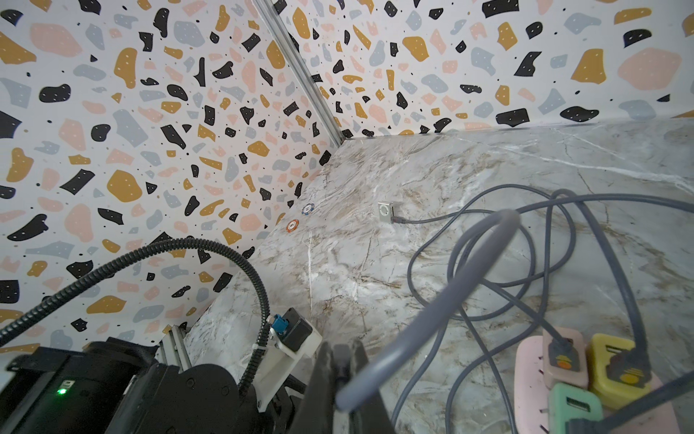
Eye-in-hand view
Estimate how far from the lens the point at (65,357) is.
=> 190 millimeters
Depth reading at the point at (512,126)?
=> 516 millimeters
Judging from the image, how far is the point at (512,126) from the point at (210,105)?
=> 712 millimeters
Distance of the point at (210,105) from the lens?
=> 624 millimeters
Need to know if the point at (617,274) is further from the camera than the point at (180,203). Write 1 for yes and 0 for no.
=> 0
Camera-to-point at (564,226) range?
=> 326 millimeters
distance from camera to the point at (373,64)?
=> 607 millimeters
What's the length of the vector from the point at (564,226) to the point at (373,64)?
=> 510 millimeters
